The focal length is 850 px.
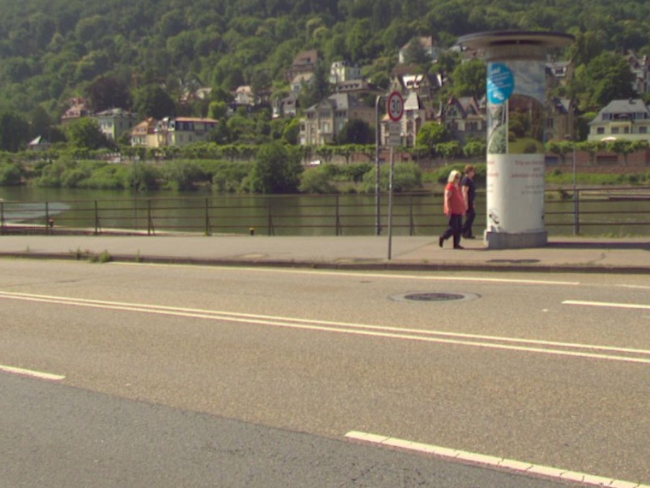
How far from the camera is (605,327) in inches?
355

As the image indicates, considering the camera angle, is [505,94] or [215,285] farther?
[505,94]

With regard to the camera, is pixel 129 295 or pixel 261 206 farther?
pixel 261 206

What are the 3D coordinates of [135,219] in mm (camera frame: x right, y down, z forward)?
(-5444, -712, 24646)

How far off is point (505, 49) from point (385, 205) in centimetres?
547

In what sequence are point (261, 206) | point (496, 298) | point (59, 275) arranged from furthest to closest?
point (261, 206)
point (59, 275)
point (496, 298)

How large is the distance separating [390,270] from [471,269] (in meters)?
1.55

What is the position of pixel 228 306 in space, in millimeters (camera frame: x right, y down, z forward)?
(-1238, 787, 11196)

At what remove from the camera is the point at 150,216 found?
79.9ft

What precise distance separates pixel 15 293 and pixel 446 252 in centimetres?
822

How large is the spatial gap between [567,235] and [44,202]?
51.5 ft

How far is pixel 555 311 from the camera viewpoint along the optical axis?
10.2 m

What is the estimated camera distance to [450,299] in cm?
1175

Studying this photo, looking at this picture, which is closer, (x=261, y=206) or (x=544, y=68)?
(x=544, y=68)

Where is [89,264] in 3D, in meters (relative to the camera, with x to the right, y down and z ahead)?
(-5.28, 0.43, 19.35)

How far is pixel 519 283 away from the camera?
1324 centimetres

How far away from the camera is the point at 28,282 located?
15.1 m

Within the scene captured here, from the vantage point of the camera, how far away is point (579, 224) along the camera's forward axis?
63.0 ft

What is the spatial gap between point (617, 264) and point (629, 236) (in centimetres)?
443

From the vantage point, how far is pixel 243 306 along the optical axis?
1112cm

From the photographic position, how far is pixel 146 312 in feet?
35.7

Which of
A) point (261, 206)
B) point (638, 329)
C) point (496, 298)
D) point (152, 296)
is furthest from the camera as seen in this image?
point (261, 206)

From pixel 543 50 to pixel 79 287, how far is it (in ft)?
32.8
